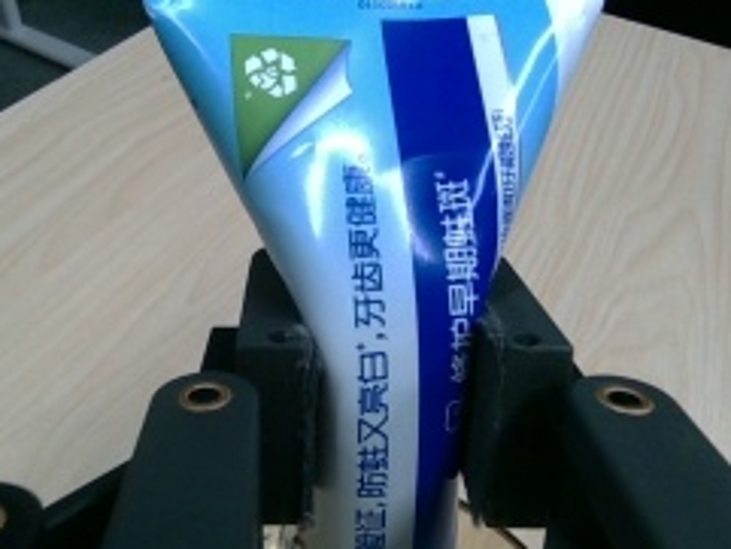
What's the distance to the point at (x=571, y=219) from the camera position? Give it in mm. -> 352 mm
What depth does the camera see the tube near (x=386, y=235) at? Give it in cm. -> 8.1 cm
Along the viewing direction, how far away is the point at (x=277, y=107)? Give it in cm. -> 8.1 cm
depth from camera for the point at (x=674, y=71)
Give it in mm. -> 475 mm
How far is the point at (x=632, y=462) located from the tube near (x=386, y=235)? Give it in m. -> 0.036 m
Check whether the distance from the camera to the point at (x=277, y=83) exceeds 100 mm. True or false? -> false
